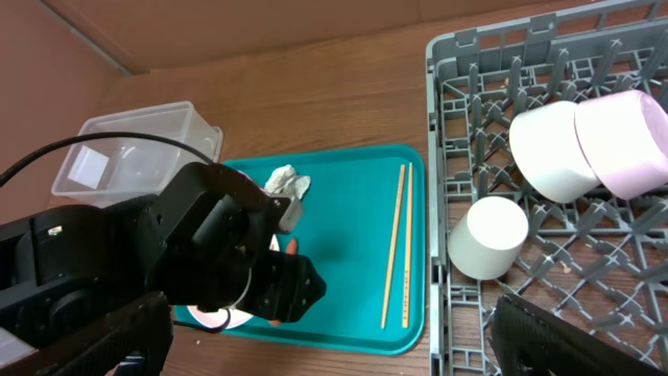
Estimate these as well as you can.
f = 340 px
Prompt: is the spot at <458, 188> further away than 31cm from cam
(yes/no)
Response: Yes.

